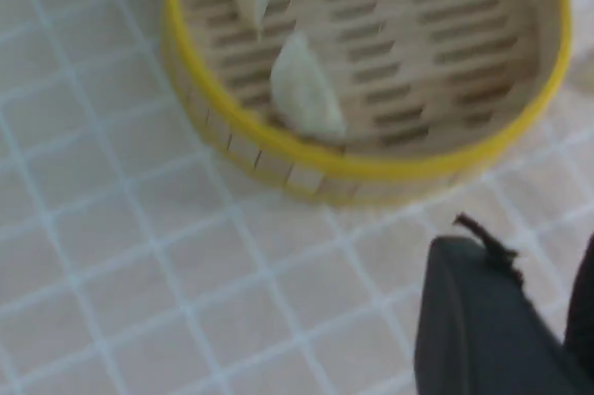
How far into the scene is the whitish dumpling at pixel (x=308, y=109), counting from the camera in centimetres? 49.4
What's the physical length of the whitish dumpling at pixel (x=308, y=109) in centimetres? 5.5
